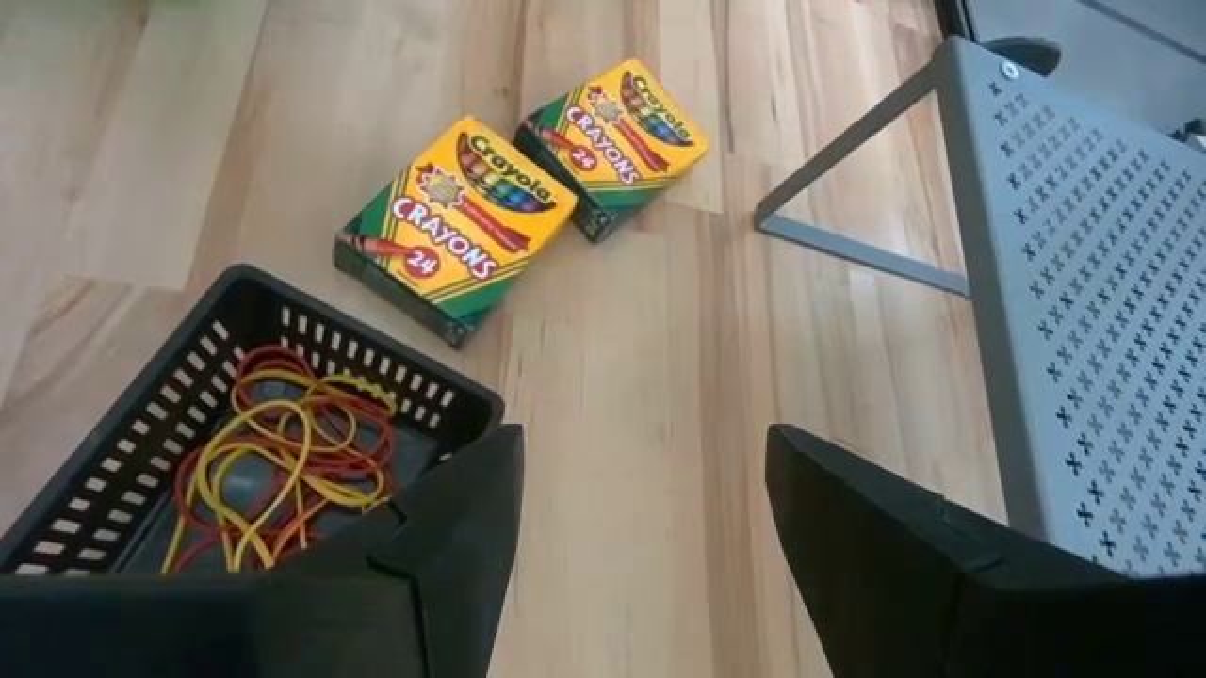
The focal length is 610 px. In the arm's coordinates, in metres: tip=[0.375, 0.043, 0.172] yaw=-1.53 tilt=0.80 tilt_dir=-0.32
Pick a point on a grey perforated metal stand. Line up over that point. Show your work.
Grey perforated metal stand: at (1078, 187)
Spot straight below the gripper: (478, 530)
Offset right in the image ≈ 0.220 m
Offset up in the image ≈ 0.137 m
Image right, in the arm's axes = (cos(yaw), sin(yaw)) = (cos(-1.53), sin(-1.53)) = (0.041, -0.999)
Image up, in the arm's axes = (-sin(yaw), cos(yaw)) = (0.999, 0.041)
Move = offset right × image right + offset up × image up = 0.220 × (0.041, -0.999) + 0.137 × (0.999, 0.041) = (0.146, -0.214) m
Target = tip + move = (0.375, 0.043) + (0.146, -0.214) = (0.521, -0.171) m
Length of the move = √(0.146² + (-0.214)²) = 0.259 m
Lined up to begin with (within 0.02 m)? 0.259 ≥ 0.02, so no
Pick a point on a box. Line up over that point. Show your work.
Box: at (441, 243)
Spot straight below the gripper: (478, 530)
Offset right in the image ≈ -0.033 m
Offset up in the image ≈ 0.125 m
Image right, in the arm's axes = (cos(yaw), sin(yaw)) = (cos(-1.53), sin(-1.53)) = (0.041, -0.999)
Image up, in the arm's axes = (-sin(yaw), cos(yaw)) = (0.999, 0.041)
Move = offset right × image right + offset up × image up = -0.033 × (0.041, -0.999) + 0.125 × (0.999, 0.041) = (0.124, 0.038) m
Target = tip + move = (0.375, 0.043) + (0.124, 0.038) = (0.499, 0.081) m
Length of the move = √(0.124² + 0.038²) = 0.130 m
Lined up to begin with (within 0.02 m)? 0.130 ≥ 0.02, so no
